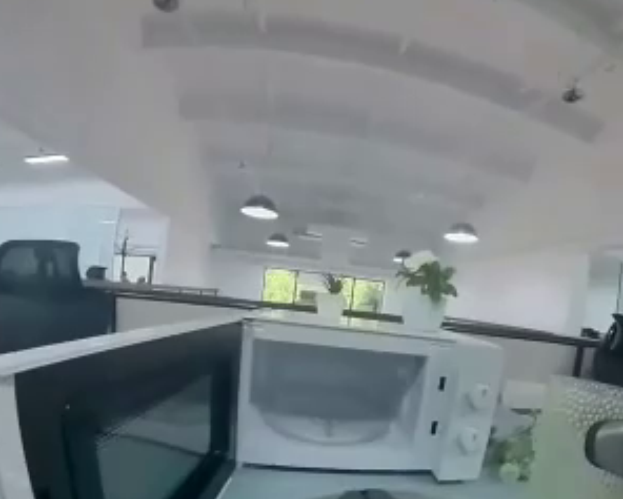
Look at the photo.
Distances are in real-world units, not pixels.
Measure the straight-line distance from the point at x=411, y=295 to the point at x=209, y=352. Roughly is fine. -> Around 37 cm, point to point.
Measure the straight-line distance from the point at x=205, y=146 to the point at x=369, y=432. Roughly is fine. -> Around 506 cm, point to point.
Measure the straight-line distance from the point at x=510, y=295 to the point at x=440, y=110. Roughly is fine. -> Around 276 cm, point to point.
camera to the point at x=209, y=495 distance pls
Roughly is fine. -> Maybe 32 cm.
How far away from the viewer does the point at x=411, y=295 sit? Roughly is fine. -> Somewhere near 55 cm.
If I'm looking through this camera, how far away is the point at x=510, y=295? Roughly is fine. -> About 410 cm.
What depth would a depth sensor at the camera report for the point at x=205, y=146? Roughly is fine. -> Approximately 486 cm.
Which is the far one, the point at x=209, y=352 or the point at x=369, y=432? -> The point at x=369, y=432 is the more distant one.
